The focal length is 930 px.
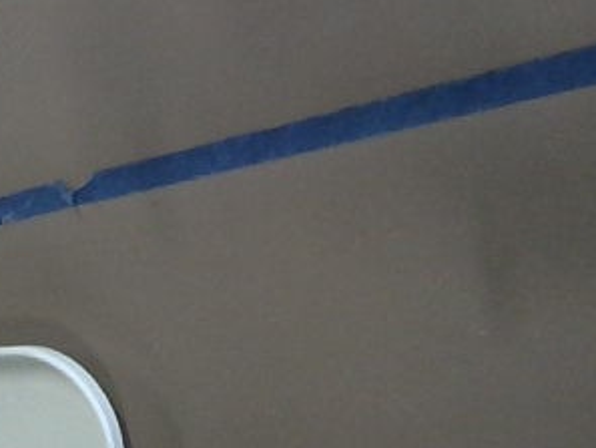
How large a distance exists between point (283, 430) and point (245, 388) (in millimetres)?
17

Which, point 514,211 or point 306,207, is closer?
point 514,211

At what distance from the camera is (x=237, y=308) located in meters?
0.286

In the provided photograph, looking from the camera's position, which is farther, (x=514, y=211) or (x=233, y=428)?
(x=233, y=428)

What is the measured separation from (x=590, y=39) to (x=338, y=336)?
0.108 m

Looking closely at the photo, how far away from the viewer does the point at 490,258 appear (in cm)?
25.5

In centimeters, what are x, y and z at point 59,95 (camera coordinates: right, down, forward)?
(-7.9, -4.3, 30.2)

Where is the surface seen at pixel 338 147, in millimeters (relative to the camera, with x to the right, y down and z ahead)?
(11, -22, 268)

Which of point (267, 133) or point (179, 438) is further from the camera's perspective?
point (179, 438)

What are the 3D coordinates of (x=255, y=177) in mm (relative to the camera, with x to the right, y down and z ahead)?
(-13, -14, 279)

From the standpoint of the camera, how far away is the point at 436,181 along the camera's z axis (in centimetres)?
25.8

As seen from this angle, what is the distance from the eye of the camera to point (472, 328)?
0.260 m

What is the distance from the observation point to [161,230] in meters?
0.293

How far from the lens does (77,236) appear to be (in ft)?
1.004

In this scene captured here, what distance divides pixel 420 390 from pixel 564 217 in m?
0.063

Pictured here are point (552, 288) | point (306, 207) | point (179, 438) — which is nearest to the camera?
point (552, 288)

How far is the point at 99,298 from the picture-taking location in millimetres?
306

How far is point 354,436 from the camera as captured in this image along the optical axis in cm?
27.7

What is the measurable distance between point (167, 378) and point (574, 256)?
0.131 m

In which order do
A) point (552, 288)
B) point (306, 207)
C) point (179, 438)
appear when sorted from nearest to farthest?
point (552, 288)
point (306, 207)
point (179, 438)

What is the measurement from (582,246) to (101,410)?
6.11 inches

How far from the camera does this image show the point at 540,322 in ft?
0.828

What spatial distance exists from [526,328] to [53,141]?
16.1cm
